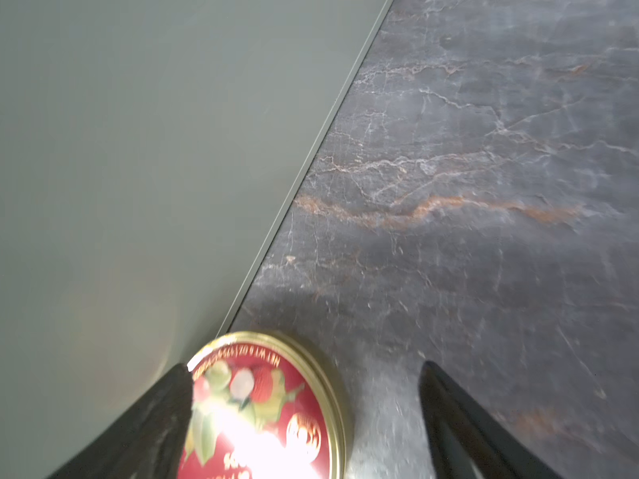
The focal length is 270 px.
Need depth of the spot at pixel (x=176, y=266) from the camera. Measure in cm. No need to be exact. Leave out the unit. 13
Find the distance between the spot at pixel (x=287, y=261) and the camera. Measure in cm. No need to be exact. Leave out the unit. 19
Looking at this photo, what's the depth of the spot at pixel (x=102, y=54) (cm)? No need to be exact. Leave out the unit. 8
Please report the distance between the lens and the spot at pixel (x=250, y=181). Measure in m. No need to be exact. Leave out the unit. 0.15
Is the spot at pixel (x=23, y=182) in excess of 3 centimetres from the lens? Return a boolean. true
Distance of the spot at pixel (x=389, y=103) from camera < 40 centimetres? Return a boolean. true
